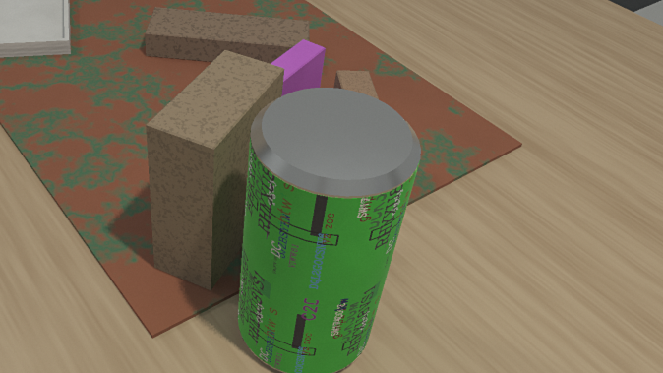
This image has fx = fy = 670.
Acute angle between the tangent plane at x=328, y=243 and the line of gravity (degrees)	0 deg
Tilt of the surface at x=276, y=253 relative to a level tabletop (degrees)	90 deg
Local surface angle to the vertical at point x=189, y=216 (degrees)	0 deg
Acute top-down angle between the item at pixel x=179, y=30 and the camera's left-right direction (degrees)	1 deg
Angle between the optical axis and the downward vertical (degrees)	49 deg
